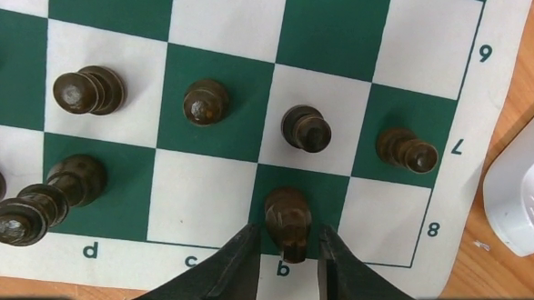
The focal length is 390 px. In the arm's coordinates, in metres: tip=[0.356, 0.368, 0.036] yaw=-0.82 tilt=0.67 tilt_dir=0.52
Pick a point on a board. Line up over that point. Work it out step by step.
Board: at (380, 45)
Going straight down, the gripper lands at: (288, 234)
Gap right in the image ≈ 0.035 m
Gap up in the image ≈ 0.070 m
Image right, in the arm's axes = (cos(yaw), sin(yaw)) = (cos(-0.82), sin(-0.82)) = (0.682, -0.731)
Image up, in the arm's axes = (-sin(yaw), cos(yaw)) = (0.731, 0.682)
Move = gap right × image right + gap up × image up = 0.035 × (0.682, -0.731) + 0.070 × (0.731, 0.682) = (0.075, 0.022) m
New position = tip + move = (0.356, 0.368) + (0.075, 0.022) = (0.431, 0.390) m
Distance to move = √(0.075² + 0.022²) = 0.078 m
Lined up before the move (within 0.02 m)? 0.078 ≥ 0.02, so no
